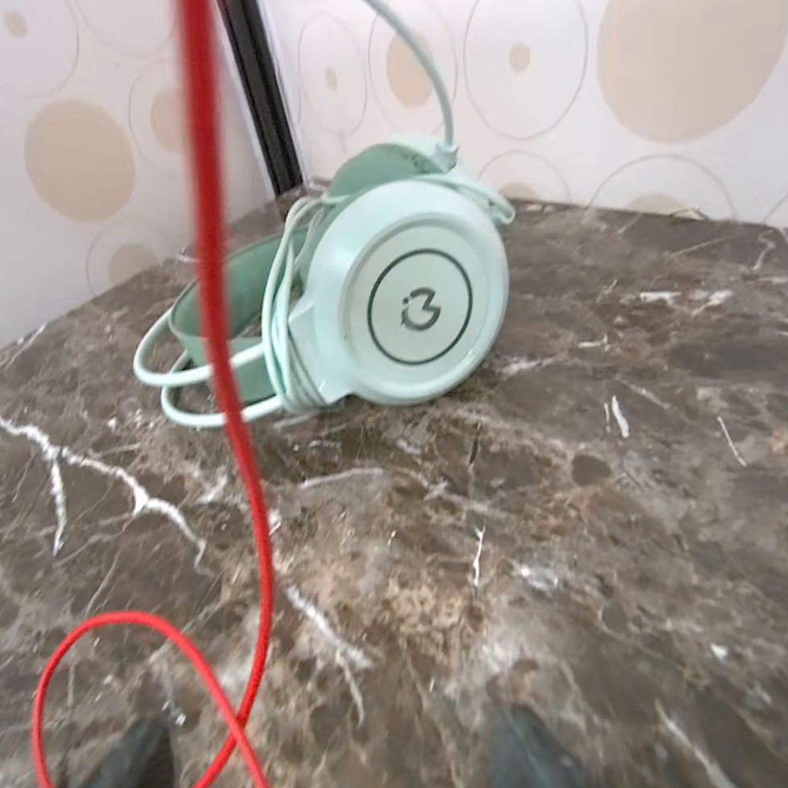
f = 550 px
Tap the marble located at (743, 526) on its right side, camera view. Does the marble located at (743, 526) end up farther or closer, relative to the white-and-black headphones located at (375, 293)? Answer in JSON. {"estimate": "closer"}
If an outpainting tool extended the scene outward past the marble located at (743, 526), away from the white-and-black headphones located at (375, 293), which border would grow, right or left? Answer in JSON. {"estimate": "right"}
